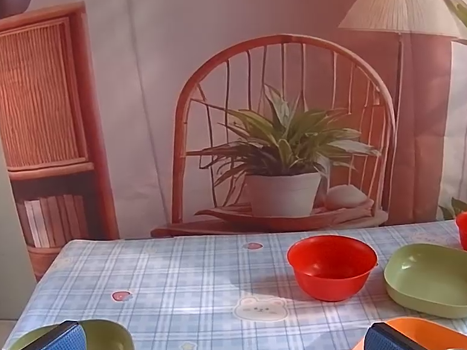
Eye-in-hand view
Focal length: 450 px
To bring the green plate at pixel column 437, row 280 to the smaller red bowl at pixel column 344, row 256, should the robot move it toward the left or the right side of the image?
left

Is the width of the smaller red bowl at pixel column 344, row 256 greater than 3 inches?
yes

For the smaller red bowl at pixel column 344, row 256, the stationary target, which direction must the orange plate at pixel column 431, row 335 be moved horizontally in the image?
left

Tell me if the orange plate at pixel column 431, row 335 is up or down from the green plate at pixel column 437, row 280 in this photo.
down

